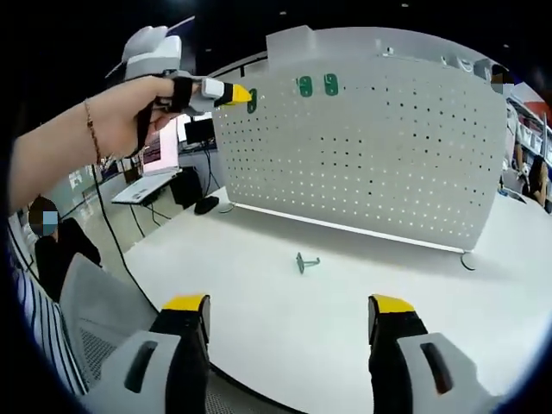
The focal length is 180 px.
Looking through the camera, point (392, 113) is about 24 cm away.
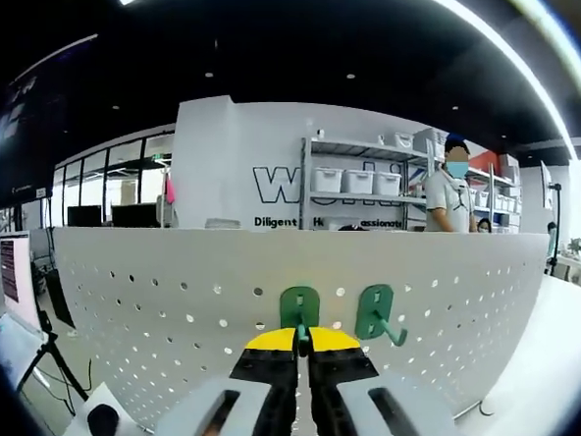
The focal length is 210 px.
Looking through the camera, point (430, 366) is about 13 cm away.
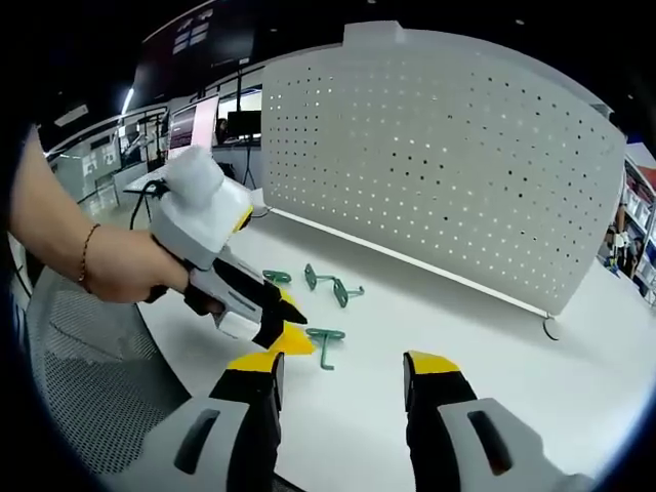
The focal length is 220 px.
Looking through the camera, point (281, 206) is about 49 cm away.
